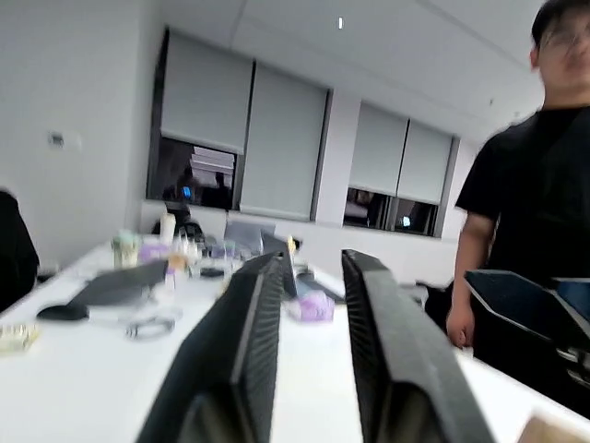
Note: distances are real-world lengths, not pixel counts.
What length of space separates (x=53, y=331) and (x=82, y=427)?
0.324 metres

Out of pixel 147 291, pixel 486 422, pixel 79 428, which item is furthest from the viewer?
pixel 147 291

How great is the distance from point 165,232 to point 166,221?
60 mm

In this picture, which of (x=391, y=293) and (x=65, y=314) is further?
(x=65, y=314)

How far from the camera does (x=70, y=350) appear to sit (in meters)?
0.533

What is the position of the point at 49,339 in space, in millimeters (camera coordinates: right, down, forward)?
(-512, 198, 556)

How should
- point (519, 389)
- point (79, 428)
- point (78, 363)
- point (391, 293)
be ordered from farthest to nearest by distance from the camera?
point (519, 389)
point (78, 363)
point (79, 428)
point (391, 293)

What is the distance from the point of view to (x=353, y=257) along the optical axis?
0.089m

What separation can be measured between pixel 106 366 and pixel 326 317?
1.808 ft

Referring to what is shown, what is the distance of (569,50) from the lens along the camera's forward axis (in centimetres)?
67.0

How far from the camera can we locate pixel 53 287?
80.7 cm

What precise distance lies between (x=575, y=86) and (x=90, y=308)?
53.79 inches

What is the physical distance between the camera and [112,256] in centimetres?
123.5

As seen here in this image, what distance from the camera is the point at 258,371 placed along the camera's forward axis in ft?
0.197

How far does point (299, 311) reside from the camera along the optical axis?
2.736 ft

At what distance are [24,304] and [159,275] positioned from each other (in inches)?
11.80

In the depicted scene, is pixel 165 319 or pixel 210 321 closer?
pixel 210 321

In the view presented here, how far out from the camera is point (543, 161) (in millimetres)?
766

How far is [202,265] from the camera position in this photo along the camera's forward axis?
4.162ft

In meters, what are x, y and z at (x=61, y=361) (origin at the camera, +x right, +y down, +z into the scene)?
(-0.433, 0.215, 0.495)

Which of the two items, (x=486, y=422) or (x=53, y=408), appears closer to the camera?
(x=486, y=422)

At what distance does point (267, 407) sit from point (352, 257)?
48 millimetres

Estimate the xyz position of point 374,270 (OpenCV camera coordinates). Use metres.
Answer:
(0.019, 0.009, 0.078)
